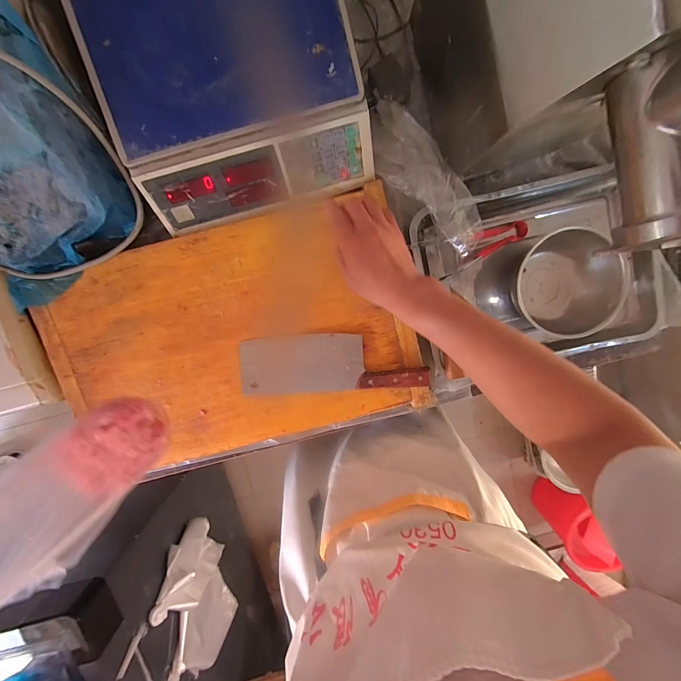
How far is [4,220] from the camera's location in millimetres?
423

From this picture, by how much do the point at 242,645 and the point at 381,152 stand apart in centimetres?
170.1

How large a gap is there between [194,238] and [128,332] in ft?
0.62

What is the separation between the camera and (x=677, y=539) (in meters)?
0.18

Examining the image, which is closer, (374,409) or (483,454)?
(374,409)

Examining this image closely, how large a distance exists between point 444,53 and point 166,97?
1.154 feet

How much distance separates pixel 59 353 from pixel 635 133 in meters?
0.78

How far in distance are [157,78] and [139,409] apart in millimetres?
398

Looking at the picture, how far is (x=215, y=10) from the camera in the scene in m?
0.38

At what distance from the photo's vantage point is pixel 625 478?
0.748 feet

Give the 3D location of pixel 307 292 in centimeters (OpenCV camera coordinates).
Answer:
(-5.3, -7.7, 50.6)

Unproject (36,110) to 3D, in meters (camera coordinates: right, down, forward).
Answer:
(-0.346, -0.262, 0.358)

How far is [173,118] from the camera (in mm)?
394

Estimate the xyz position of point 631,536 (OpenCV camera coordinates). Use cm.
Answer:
(19.1, 12.8, 20.7)

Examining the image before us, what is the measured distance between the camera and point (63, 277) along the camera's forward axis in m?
0.50

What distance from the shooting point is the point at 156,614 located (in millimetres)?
786

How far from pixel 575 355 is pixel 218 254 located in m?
0.64

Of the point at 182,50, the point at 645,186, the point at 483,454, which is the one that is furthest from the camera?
the point at 483,454

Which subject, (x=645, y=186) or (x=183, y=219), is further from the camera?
(x=183, y=219)

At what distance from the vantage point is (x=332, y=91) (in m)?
0.40

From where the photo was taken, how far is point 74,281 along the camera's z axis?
493mm

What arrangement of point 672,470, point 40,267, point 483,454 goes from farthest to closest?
point 483,454 > point 40,267 > point 672,470

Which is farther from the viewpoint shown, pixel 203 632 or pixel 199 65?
pixel 203 632
